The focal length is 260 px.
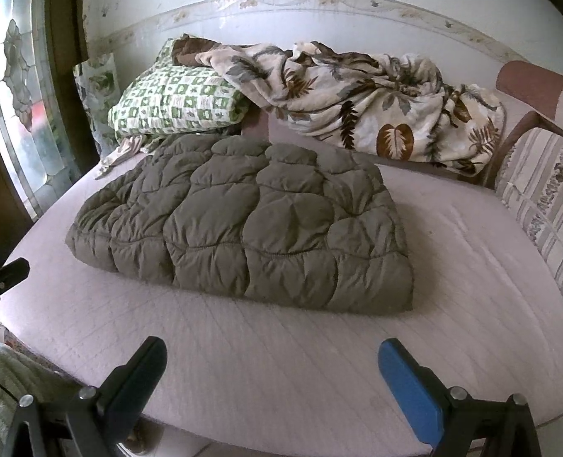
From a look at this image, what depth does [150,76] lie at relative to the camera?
2.382 ft

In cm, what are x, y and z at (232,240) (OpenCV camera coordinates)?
(-5.4, 1.3, 28.3)

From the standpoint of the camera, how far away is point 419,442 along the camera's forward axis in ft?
0.576

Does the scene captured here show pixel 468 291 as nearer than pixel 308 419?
No

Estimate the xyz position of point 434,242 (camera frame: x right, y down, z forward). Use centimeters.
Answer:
(29.7, 1.8, 43.4)

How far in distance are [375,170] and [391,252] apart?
21.9cm

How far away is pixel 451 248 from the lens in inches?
16.49

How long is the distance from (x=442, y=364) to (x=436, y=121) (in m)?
0.656

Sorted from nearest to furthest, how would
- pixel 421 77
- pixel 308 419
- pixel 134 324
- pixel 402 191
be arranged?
pixel 308 419 → pixel 134 324 → pixel 402 191 → pixel 421 77

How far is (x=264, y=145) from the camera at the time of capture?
44.7 centimetres

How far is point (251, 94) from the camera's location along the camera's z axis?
0.661 meters

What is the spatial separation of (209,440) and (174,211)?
27.2 cm

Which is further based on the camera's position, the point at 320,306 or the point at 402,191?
the point at 402,191

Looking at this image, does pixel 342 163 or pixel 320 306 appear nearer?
pixel 320 306

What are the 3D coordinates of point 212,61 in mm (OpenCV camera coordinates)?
(-199, -522, 647)

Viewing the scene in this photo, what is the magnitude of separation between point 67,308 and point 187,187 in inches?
11.22

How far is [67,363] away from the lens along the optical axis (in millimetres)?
231

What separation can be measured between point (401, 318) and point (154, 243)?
0.338 metres

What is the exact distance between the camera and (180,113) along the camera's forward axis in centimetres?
67.5

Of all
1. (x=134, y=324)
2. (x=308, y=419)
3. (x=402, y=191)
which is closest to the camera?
(x=308, y=419)

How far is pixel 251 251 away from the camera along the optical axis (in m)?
0.278

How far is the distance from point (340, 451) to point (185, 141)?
518mm

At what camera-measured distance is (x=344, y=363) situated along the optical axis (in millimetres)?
260
